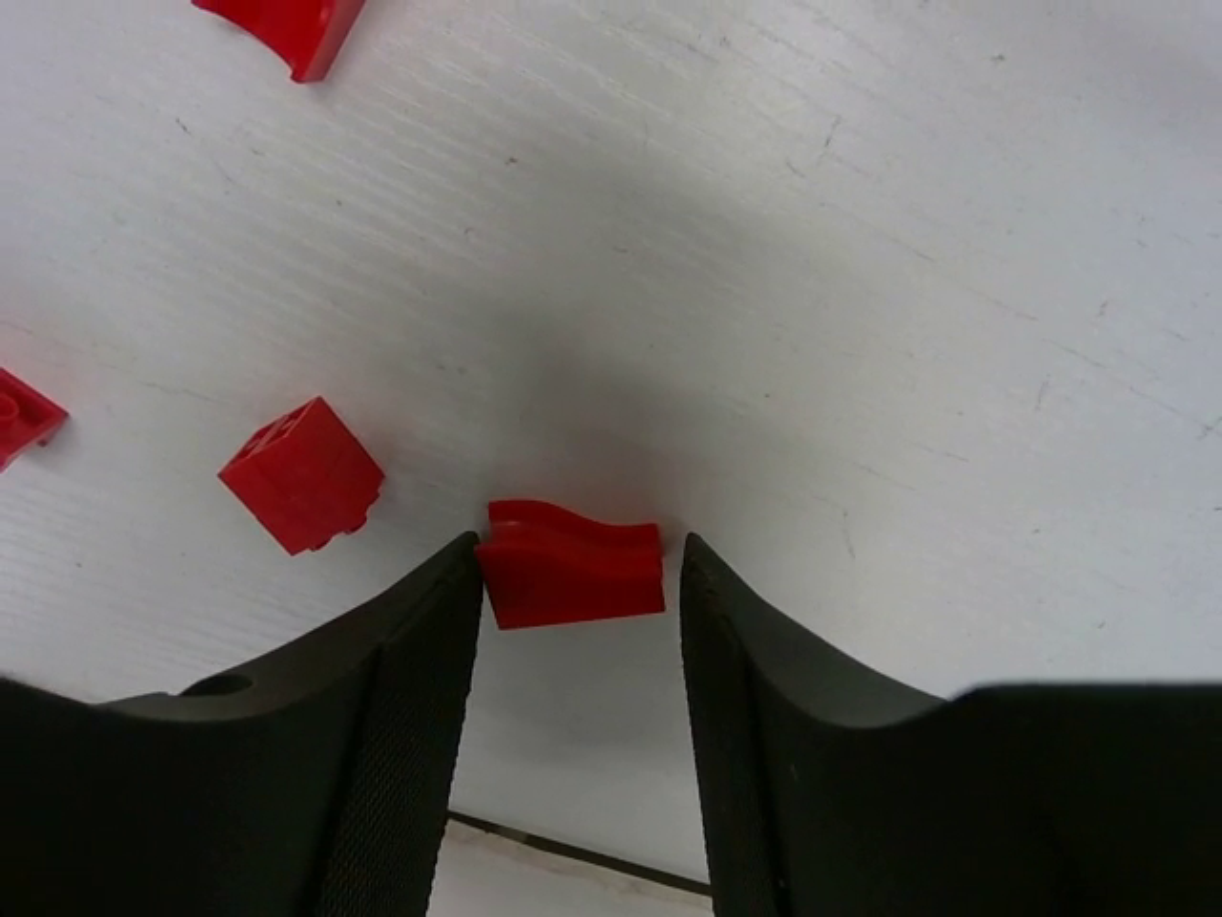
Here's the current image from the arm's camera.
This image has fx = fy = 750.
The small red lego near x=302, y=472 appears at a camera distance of 12.6 cm.
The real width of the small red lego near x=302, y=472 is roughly 2.4 cm.
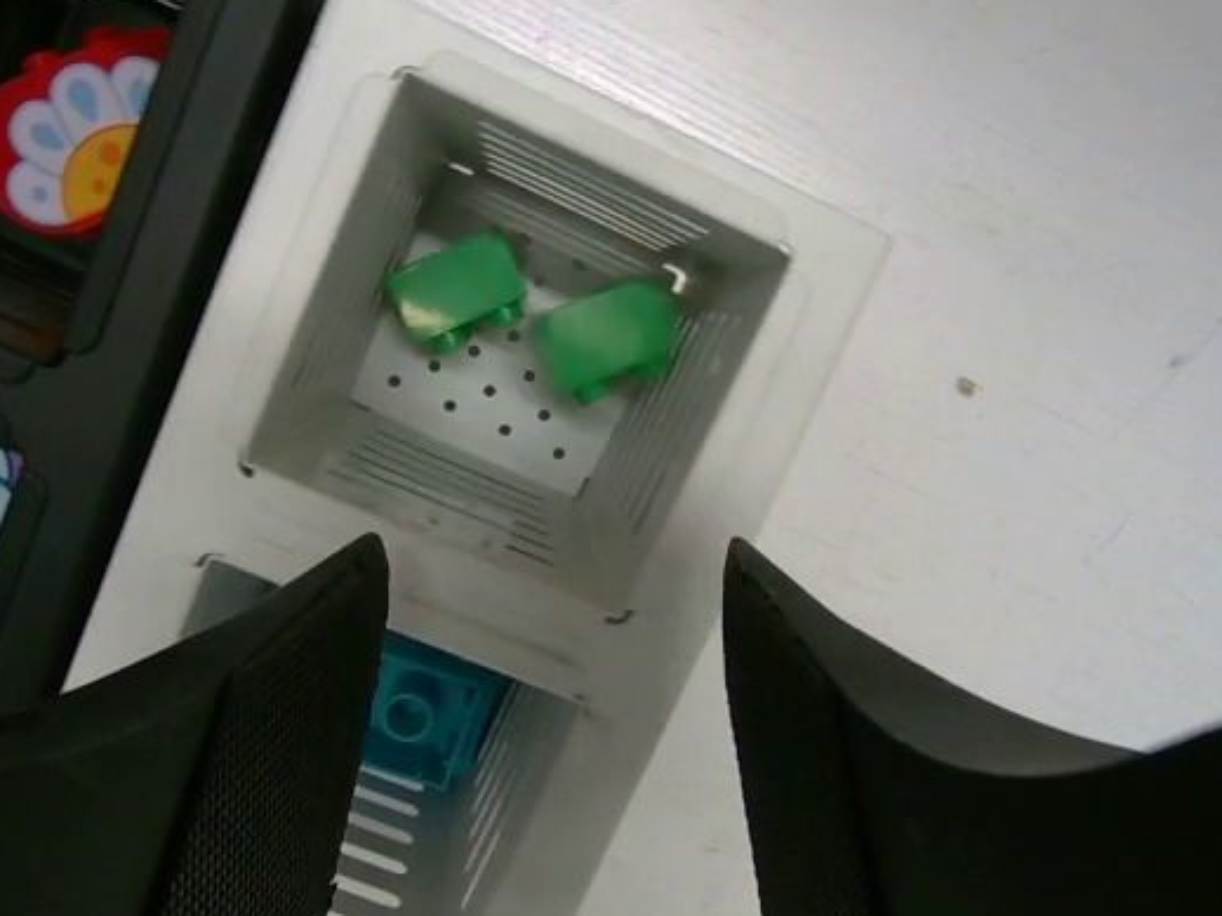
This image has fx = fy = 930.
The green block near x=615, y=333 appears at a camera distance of 24.5 cm.
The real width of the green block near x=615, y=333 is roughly 2.2 cm.
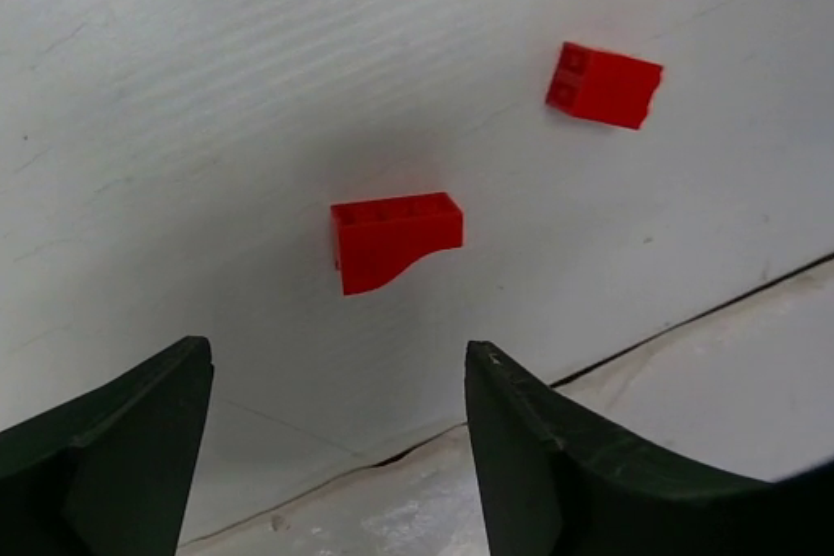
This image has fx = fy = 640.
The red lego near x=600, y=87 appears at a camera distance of 15.1 cm.
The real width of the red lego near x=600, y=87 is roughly 1.6 cm.
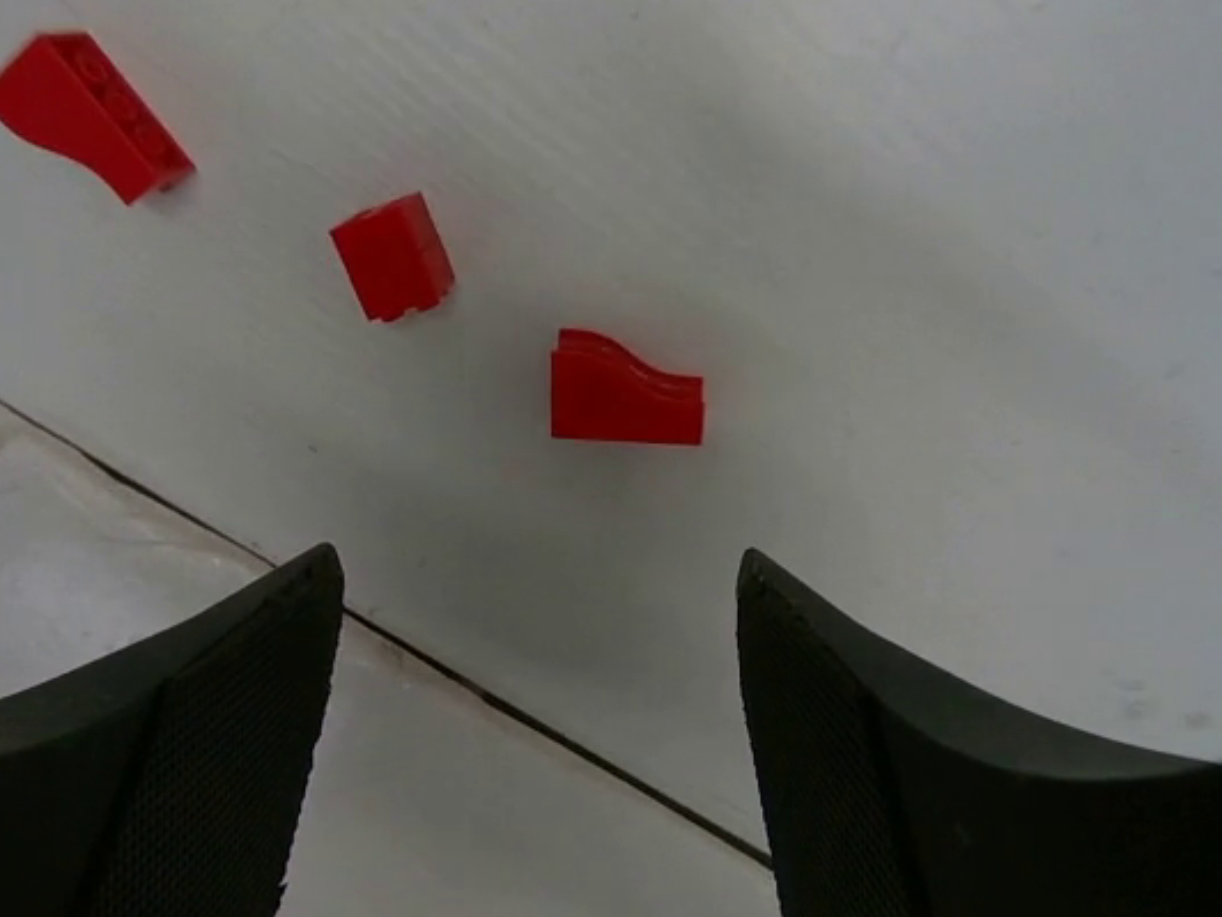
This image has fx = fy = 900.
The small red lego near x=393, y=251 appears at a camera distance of 17.6 cm.
